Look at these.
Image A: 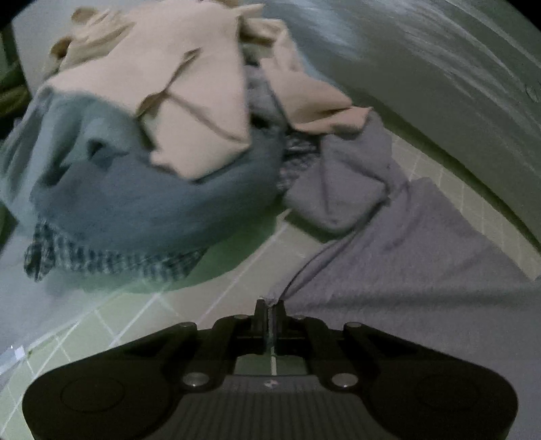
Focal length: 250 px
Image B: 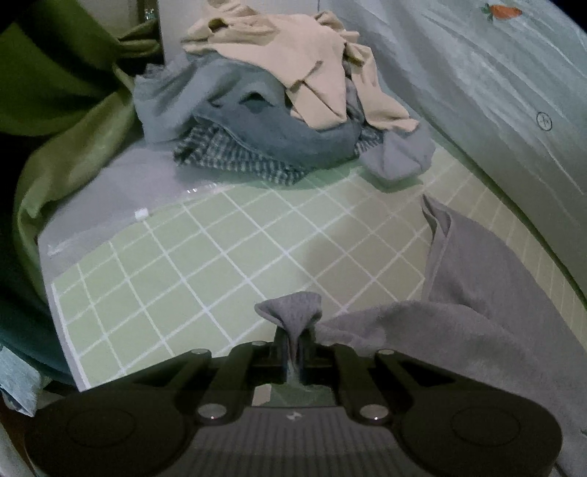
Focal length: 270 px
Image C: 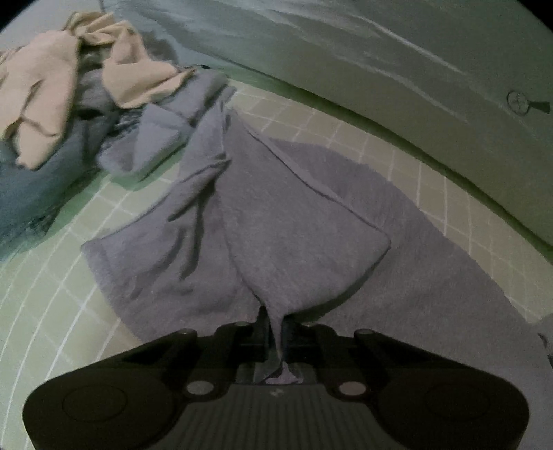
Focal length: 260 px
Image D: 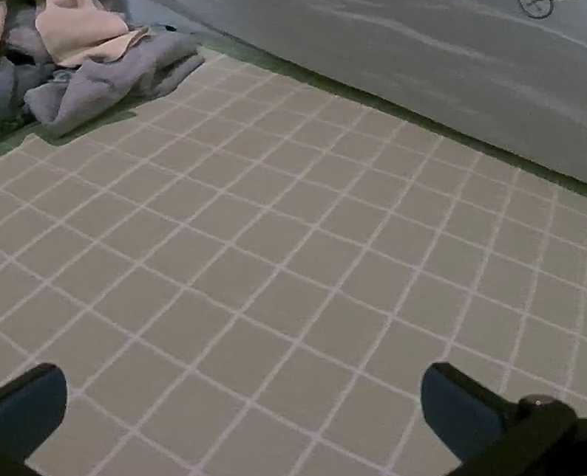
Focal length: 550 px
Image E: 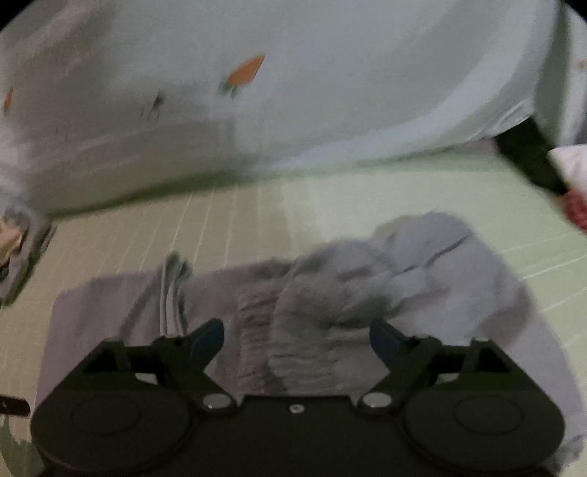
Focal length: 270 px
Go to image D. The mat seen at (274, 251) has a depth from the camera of 380 millimeters.
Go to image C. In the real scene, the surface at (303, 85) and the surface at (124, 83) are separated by 246 millimeters, point to point.
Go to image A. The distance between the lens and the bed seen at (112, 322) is 161 millimeters.
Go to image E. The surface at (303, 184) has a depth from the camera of 436 millimeters.
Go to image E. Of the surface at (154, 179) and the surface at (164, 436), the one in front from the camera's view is the surface at (164, 436).
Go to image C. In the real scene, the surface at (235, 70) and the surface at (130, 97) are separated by 186 millimeters, point to point.
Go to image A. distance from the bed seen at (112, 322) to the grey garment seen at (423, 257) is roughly 273 millimeters
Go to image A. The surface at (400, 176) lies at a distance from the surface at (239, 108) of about 201 millimeters.
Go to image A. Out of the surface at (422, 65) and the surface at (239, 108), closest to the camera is the surface at (239, 108).
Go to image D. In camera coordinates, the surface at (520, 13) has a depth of 396 millimeters.
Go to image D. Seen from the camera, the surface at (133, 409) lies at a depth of 275 millimeters.
